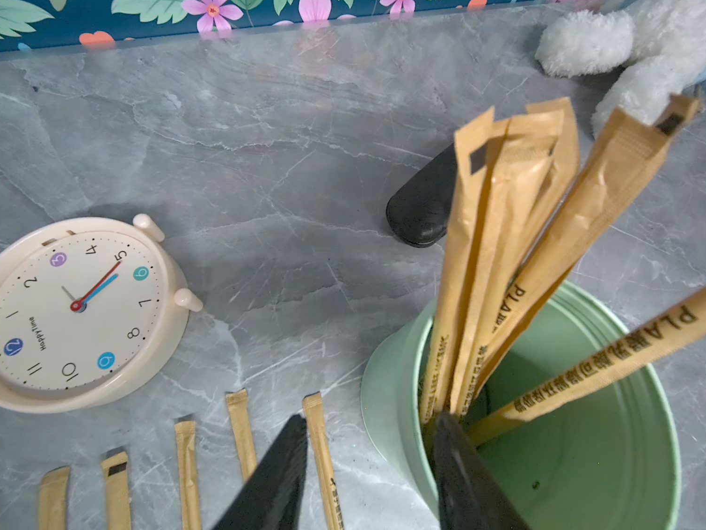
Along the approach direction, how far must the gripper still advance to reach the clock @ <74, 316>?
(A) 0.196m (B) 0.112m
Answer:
B
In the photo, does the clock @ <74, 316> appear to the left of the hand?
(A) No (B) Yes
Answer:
B
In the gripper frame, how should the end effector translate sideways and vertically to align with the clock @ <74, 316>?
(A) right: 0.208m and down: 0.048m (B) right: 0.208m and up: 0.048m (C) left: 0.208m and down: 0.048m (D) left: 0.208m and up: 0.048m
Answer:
C
